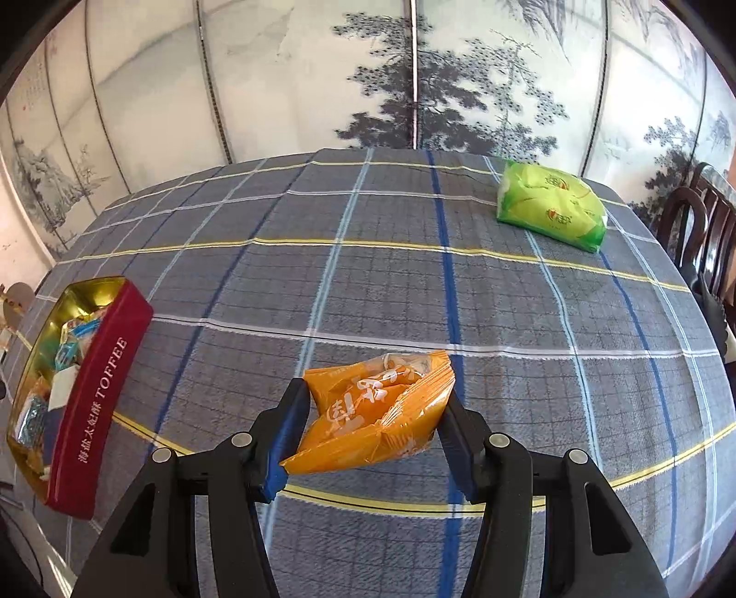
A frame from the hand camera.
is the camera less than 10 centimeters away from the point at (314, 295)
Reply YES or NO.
NO
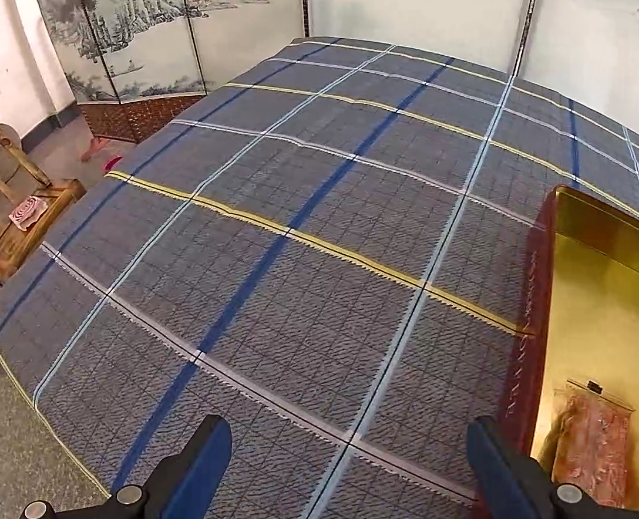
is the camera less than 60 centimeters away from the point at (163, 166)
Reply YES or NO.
YES
